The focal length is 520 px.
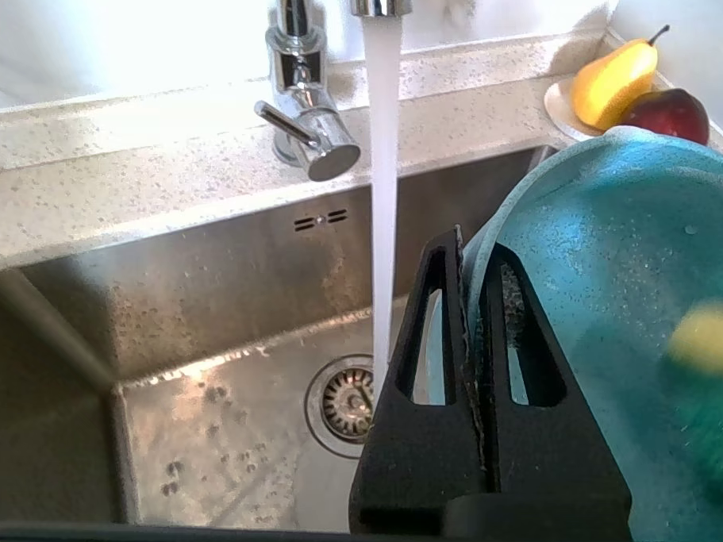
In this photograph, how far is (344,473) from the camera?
0.55 meters

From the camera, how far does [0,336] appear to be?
392mm

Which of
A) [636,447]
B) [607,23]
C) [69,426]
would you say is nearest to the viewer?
[636,447]

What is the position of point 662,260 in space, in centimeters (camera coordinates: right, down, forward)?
(9.8, -0.3, 15.9)

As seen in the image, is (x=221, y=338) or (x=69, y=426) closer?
(x=69, y=426)

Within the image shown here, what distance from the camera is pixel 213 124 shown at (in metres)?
0.48

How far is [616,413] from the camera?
0.16 meters

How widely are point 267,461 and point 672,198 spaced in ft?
1.64

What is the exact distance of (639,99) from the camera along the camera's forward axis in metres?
0.47

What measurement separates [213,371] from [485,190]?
0.36 metres

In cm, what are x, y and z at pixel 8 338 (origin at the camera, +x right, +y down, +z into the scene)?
(-25.1, 4.9, 40.0)

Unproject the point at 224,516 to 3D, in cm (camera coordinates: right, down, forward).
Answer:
(-13.2, 24.0, 52.2)

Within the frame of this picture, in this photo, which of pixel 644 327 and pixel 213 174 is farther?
pixel 213 174

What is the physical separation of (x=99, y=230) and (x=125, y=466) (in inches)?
9.74

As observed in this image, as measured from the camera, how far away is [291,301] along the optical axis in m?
0.56

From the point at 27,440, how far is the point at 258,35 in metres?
0.35

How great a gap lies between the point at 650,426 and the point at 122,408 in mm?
538

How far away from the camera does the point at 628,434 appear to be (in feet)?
0.50

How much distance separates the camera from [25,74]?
408 millimetres

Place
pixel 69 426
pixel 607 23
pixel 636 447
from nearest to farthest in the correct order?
pixel 636 447 < pixel 69 426 < pixel 607 23

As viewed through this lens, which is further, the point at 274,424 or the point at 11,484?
the point at 274,424

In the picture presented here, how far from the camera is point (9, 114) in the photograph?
426 mm

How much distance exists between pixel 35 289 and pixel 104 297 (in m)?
0.05
